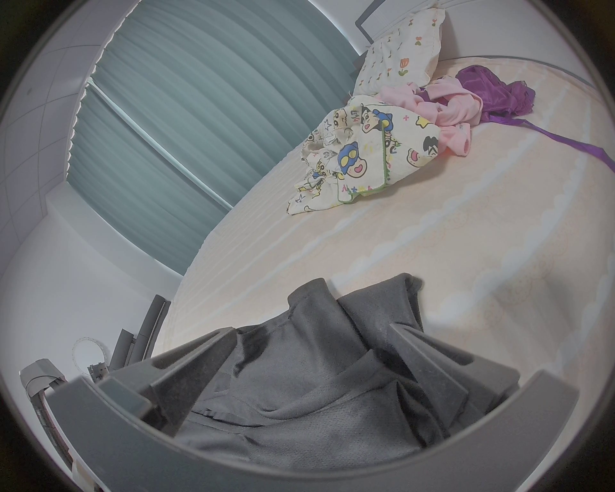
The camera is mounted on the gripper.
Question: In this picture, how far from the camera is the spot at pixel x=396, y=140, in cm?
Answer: 15.4

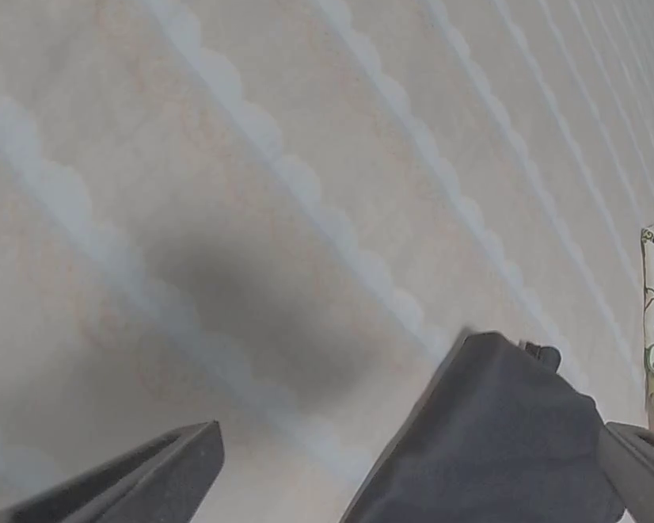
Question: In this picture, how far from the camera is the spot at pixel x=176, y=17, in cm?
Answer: 15.3

